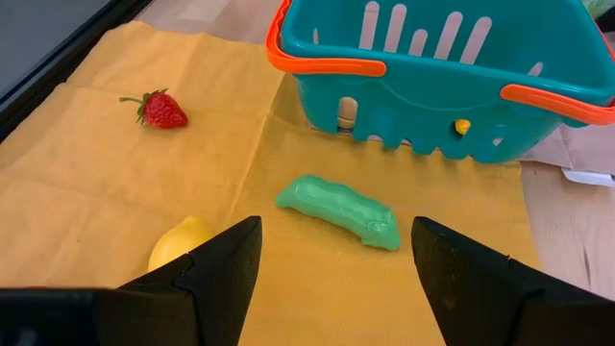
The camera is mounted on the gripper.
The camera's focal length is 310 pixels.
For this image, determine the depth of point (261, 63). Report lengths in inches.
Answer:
12.8
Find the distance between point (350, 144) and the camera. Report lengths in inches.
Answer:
10.3
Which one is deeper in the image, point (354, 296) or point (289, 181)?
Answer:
point (289, 181)
